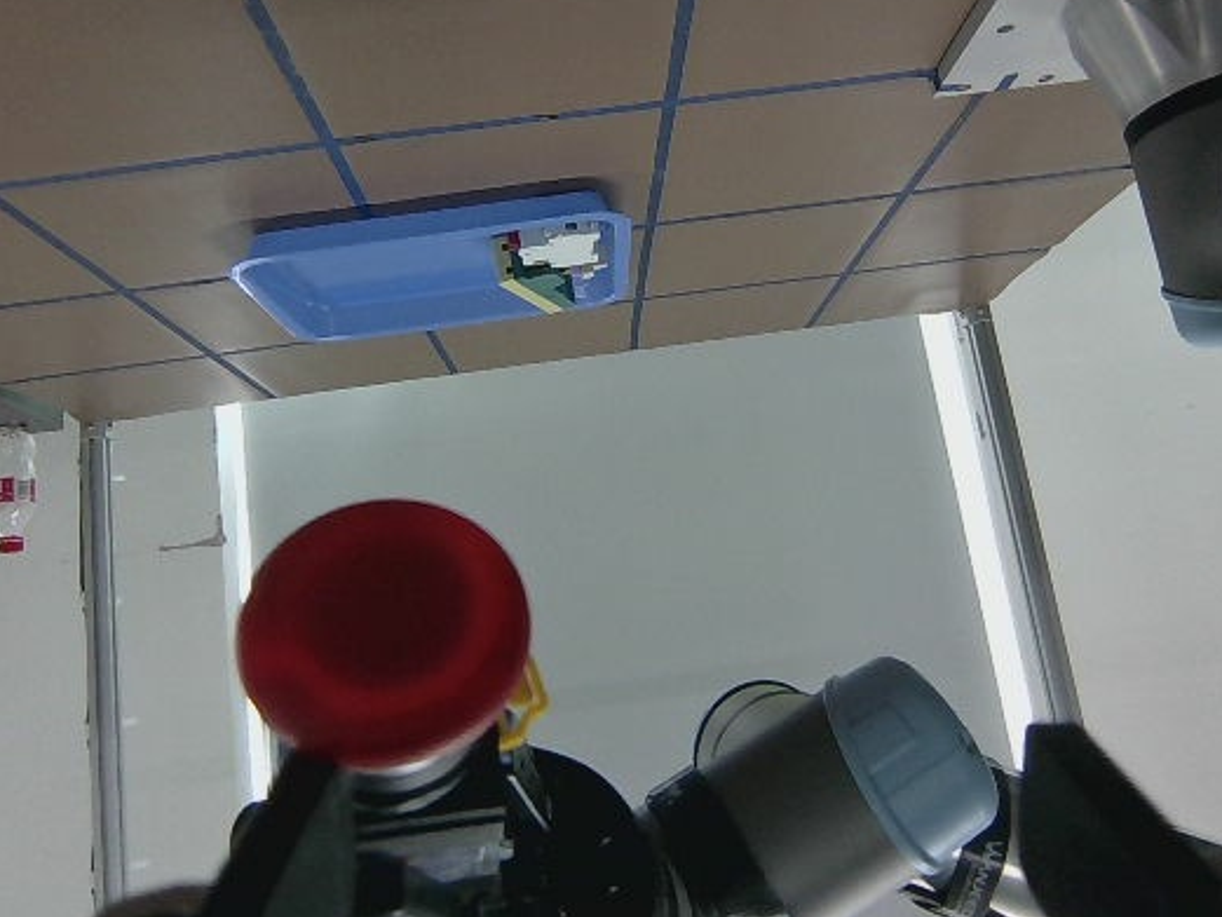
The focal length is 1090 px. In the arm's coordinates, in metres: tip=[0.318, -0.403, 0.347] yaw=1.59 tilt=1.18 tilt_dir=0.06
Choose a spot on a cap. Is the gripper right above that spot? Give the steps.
Cap: at (383, 629)
Where the gripper would land: above the image
Gap right in the image ≈ -0.039 m
Gap up in the image ≈ 0.013 m (measured in the arm's xy plane; from this camera angle, the point appears below the landing spot)
Image right, in the arm's axes = (cos(yaw), sin(yaw)) = (cos(1.59), sin(1.59)) = (-0.019, 1.000)
Image up, in the arm's axes = (-sin(yaw), cos(yaw)) = (-1.000, -0.019)
Move = gap right * image right + gap up * image up = -0.039 * (-0.019, 1.000) + 0.013 * (-1.000, -0.019) = (-0.012, -0.039) m
Target = tip + move = (0.318, -0.403) + (-0.012, -0.039) = (0.306, -0.442) m
Length of the move = sqrt((-0.012)^2 + (-0.039)^2) = 0.041 m
Lined up (within 0.02 m)? 0.041 >= 0.02, so no
